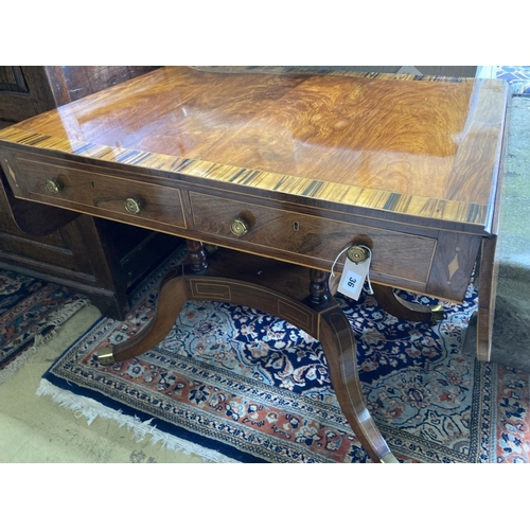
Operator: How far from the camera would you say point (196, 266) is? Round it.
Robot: About 1.5 metres
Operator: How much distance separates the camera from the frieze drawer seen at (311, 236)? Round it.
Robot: About 1.1 metres
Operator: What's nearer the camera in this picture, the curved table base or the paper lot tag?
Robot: The paper lot tag
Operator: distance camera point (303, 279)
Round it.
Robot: About 1.4 metres
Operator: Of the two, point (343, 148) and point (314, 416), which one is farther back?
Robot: Point (314, 416)
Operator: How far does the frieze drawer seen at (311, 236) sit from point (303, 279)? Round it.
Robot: About 0.3 metres
